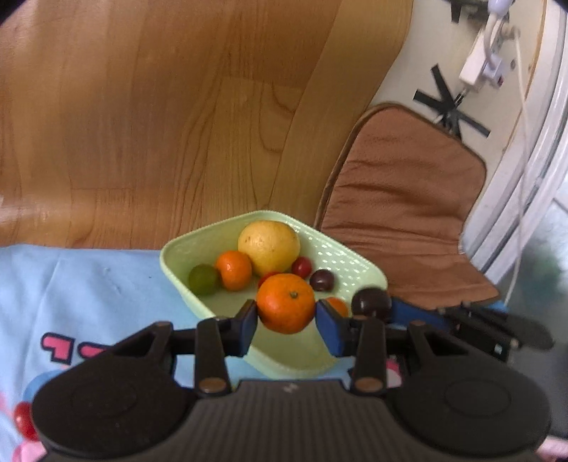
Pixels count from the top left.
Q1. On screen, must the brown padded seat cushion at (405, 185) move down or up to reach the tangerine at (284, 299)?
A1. down

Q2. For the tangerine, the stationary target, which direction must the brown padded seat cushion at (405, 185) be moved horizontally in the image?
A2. left

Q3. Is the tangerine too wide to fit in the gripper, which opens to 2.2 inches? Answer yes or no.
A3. No.

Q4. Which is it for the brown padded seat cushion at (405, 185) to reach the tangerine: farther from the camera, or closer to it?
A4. closer

